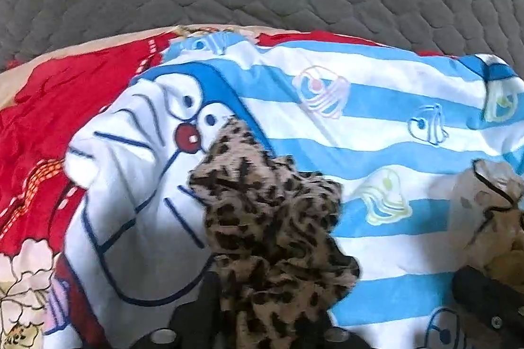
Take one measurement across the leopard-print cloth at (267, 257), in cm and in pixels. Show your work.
Real size ≈ 4.5 cm
Edges: (210, 269), (337, 244)
Size in pixels = sqrt((337 - 210)^2 + (269 - 244)^2) = 129 px
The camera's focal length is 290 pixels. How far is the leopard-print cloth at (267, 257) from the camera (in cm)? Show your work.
Distance = focal length * real size / size in pixels = 290 * 4.5 / 129 = 10.1 cm
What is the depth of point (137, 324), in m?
0.11
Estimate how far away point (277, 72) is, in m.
0.17
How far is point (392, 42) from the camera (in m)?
0.35
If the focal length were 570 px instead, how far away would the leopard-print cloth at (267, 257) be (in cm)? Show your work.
Distance = focal length * real size / size in pixels = 570 * 4.5 / 129 = 19.9 cm
